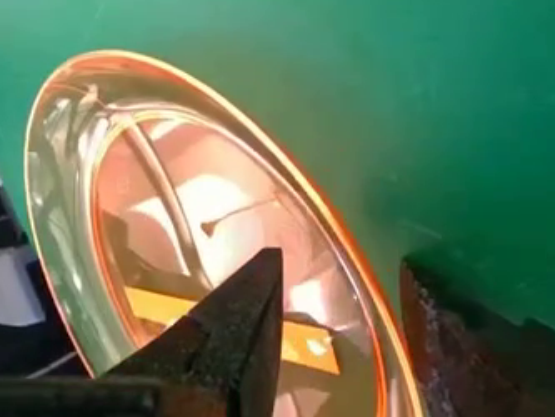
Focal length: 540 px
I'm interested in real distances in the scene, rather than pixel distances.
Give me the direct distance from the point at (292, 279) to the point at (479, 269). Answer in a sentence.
Taking depth into account, the point at (292, 279) and the point at (479, 269) are 4.9cm apart.

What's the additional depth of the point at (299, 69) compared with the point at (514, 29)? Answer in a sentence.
Subtracting the depth of the point at (514, 29) from that of the point at (299, 69) gives 2.7cm.

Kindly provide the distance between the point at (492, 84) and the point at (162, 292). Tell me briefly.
Straight-line distance, the point at (492, 84) to the point at (162, 292): 12.9cm.

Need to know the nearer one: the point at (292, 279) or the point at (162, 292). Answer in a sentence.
Of the two, the point at (292, 279) and the point at (162, 292), the one nearest the camera is the point at (292, 279).

